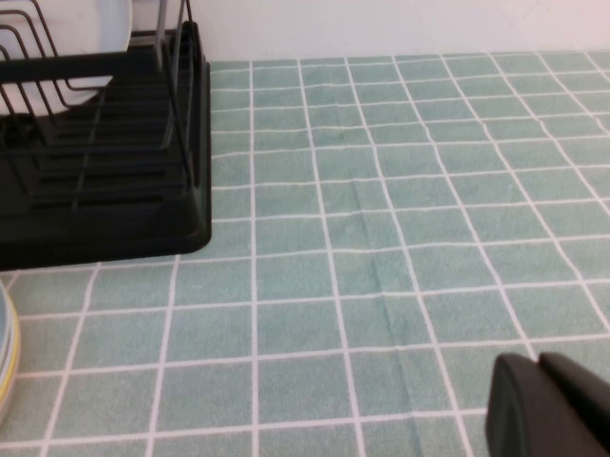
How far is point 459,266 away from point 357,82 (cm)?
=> 25.1 cm
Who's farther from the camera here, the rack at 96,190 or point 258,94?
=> Point 258,94
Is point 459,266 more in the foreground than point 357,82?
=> Yes
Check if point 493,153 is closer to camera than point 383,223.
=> No
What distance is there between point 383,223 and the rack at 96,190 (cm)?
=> 19.6 cm
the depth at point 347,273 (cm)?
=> 37.0 cm
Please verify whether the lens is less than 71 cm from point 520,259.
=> Yes
